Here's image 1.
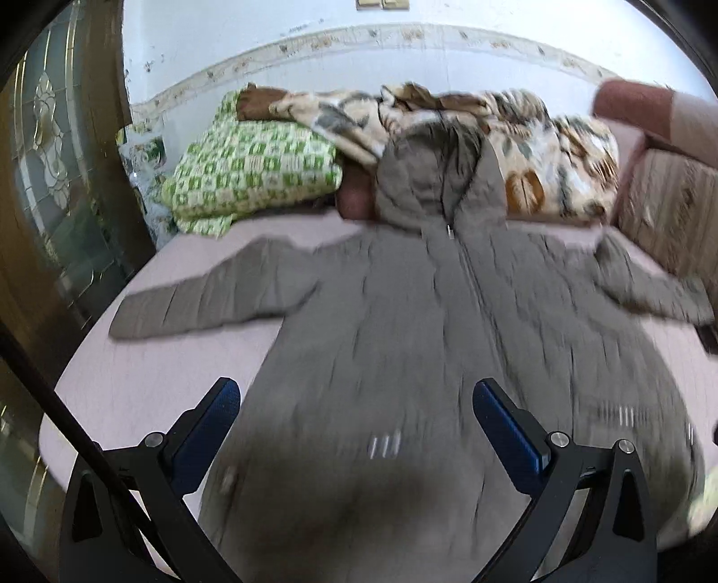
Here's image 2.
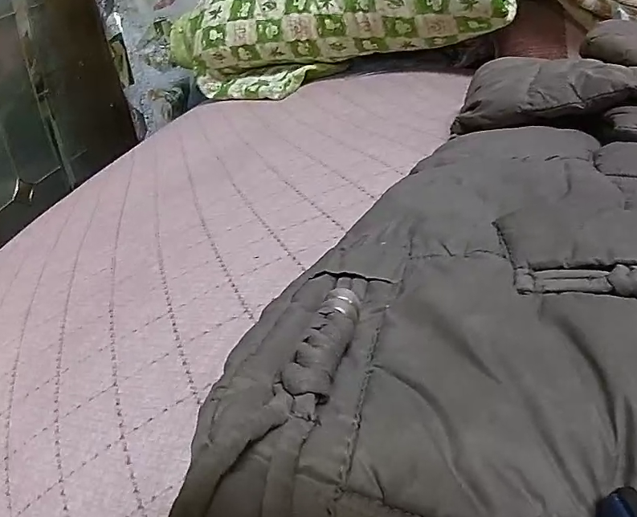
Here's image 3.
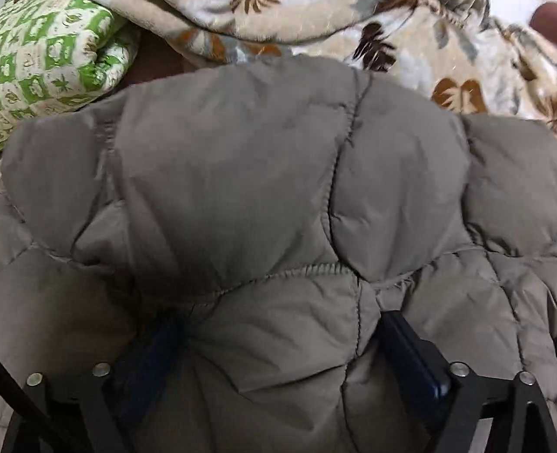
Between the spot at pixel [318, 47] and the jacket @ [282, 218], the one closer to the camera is the jacket @ [282, 218].
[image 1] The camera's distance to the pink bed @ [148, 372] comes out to 12.0 in.
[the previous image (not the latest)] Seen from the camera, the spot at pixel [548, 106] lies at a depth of 11.4 in.
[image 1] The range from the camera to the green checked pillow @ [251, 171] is 21.8 in.
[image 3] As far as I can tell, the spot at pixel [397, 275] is 4.4 in from the camera.
